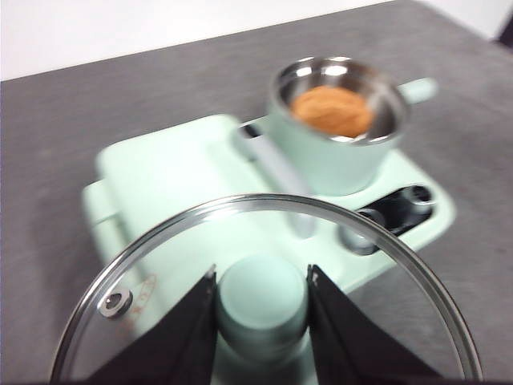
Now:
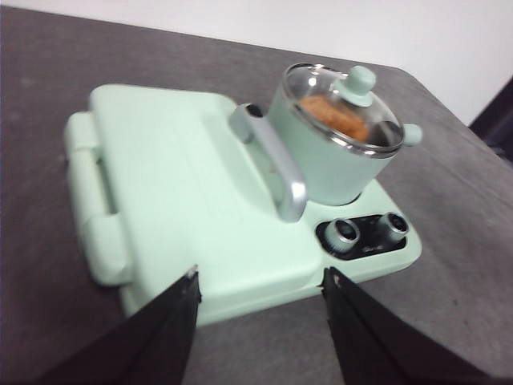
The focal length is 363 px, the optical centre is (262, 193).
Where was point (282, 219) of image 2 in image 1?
[297, 236]
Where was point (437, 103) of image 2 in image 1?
[453, 25]
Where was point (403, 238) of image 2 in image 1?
[430, 209]
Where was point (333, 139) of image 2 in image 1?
[333, 139]
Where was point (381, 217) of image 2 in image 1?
[403, 192]
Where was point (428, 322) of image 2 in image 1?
[474, 281]
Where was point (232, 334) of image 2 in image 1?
hidden
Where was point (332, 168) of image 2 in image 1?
[338, 164]
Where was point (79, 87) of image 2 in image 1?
[92, 141]
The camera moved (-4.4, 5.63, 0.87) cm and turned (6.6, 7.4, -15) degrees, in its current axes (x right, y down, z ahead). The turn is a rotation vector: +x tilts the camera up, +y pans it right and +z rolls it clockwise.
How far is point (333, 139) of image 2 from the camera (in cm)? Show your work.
Match in image 1: (333, 139)
Lens distortion: small
Corrected for the turn = (333, 139) rotated by (-6.6, -7.4, 15) degrees = (291, 195)
Shift in y = 195 - 139 = 56 px
Pixels from centre = 195 - 193 = 2 px
Depth = (focal length · move down - pixels from centre · move ahead) / shift = (363 · 5.63 - 2 · 0.87) / 56 = (2043.69 - 1.74) / 56 = 2041.95 / 56 = 36.5 cm
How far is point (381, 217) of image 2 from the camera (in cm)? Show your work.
Match in image 1: (403, 192)
Lens distortion: small
Corrected for the turn = (403, 192) rotated by (-6.6, -7.4, 15) degrees = (343, 262)
Shift in y = 262 - 217 = 45 px
Pixels from centre = 262 - 193 = 69 px
Depth = (focal length · move down - pixels from centre · move ahead) / shift = (363 · 5.63 - 69 · 0.87) / 45 = (2043.69 - 60.03) / 45 = 1983.66 / 45 = 44.1 cm
